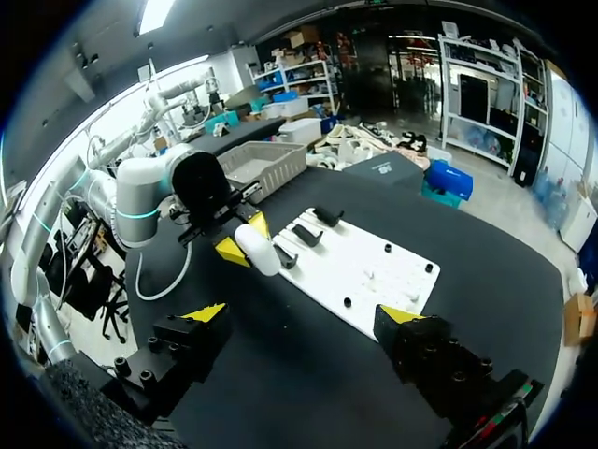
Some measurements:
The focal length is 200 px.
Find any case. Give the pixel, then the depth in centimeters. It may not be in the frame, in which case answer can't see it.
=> column 258, row 248, 16.9 centimetres
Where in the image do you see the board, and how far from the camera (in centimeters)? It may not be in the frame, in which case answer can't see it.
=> column 374, row 280, 28.4 centimetres
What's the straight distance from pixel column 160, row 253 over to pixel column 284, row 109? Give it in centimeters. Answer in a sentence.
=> A straight line from pixel column 160, row 253 to pixel column 284, row 109 would be 256.6 centimetres long.
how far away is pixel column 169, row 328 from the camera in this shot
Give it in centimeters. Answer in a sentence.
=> The picture puts pixel column 169, row 328 at a depth of 6.3 centimetres.
